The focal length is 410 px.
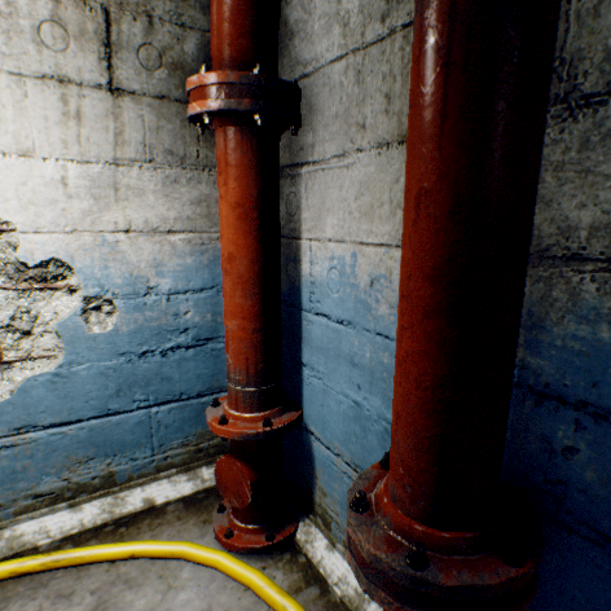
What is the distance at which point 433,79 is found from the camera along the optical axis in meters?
0.78

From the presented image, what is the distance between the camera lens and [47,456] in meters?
2.25

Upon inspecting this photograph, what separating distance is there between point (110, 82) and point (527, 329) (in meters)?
2.15

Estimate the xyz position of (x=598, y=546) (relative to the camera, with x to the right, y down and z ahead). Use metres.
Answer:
(0.70, 0.58, 0.91)

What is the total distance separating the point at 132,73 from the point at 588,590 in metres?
2.65

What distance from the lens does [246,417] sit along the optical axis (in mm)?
2005

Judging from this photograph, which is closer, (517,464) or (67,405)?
(517,464)

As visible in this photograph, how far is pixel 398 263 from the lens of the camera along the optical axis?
1.42 metres

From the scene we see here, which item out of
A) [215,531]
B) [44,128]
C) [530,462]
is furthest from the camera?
[215,531]

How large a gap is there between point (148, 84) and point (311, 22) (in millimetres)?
946

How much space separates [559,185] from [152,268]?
2007 millimetres

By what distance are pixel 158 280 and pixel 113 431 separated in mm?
884

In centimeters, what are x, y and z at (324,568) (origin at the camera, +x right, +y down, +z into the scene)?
(10, 127, 194)

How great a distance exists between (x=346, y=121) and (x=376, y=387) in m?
1.03

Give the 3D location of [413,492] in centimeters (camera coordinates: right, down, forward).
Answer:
(26, 44, 93)

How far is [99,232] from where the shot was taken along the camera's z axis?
2199 mm

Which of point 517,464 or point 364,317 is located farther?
point 364,317

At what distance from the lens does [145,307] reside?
237 centimetres

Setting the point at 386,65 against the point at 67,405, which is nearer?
the point at 386,65

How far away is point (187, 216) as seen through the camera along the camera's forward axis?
7.86ft

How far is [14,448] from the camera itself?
7.12 feet

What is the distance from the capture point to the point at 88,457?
2.35 m

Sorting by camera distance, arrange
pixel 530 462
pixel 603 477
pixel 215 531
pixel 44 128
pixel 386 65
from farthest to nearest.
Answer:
pixel 215 531, pixel 44 128, pixel 386 65, pixel 530 462, pixel 603 477
